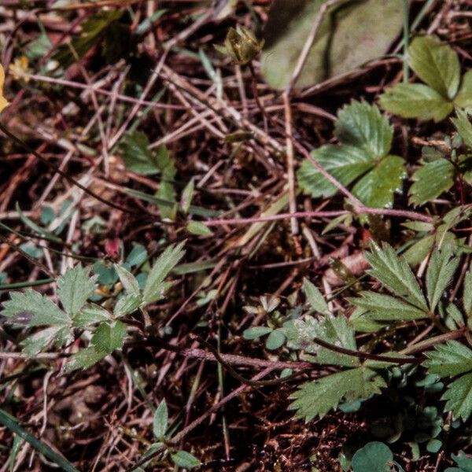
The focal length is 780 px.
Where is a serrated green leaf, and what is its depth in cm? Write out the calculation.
Location: (334, 392)
Edges: (289, 407), (379, 376)
Size in the image = √((379 - 289)² + (407 - 376)²) = 95 px
True size ≈ 2.1 cm
Depth = focal length × true size / size in the image = 780 × 2.1 / 95 = 17.2 cm
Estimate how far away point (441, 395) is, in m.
0.18
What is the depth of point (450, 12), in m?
0.23
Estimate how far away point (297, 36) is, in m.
0.24
